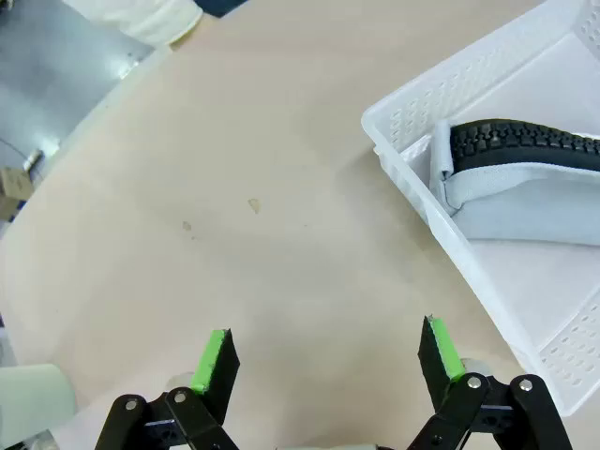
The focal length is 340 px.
Question: Could you figure out which of point 368,31 and point 29,160 is farther away? Reply in plain English.
Answer: Measured from the camera, the farther of point 368,31 and point 29,160 is point 29,160.

Question: In terms of distance to the camera, which is greater: point 440,366 or point 315,411? Reply in plain English.
Answer: Between point 440,366 and point 315,411, the greater distance from the camera belongs to point 315,411.

Question: Is the camera more than 40 centimeters away from point 528,91? Return a boolean.
Answer: False

Question: How far is point 466,112 from me, looking through this camera? Reply in plain English.
Answer: Point 466,112 sits 24.0 centimeters from the camera.

Question: For this image, determine the depth of point 371,281. Reply in plain English.
Answer: Relative to the camera, point 371,281 sits at a depth of 24.0 centimeters.

Question: Point 315,411 to point 368,31, how far? Reply in plain English.
Answer: Between point 315,411 and point 368,31, the distance is 32.2 centimeters.

